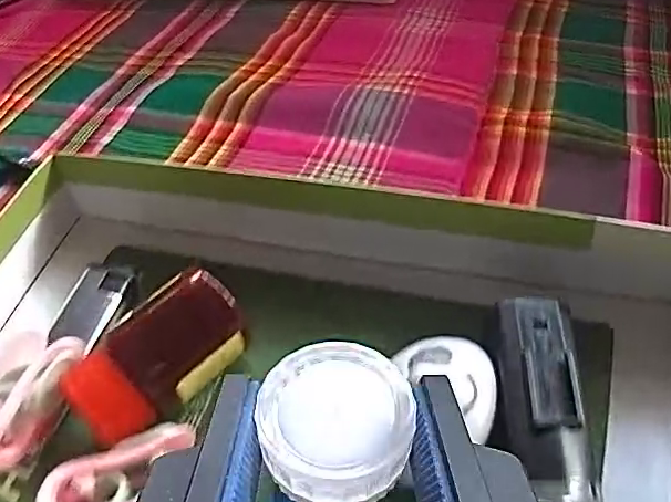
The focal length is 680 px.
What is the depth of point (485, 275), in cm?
22.5
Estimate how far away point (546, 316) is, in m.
0.191
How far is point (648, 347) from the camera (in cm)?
20.1
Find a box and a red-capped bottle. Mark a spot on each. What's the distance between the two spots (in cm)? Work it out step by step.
Box: at (630, 284), depth ≈ 20.9 cm
Red-capped bottle: at (181, 340), depth ≈ 19.1 cm
Gap across the image ≈ 14.3 cm
Depth gap = 20.9 − 19.1 = 1.8 cm
Total distance = √(gap across the image² + depth gap²) = √(14.3² + 1.8²) = 14.4 cm
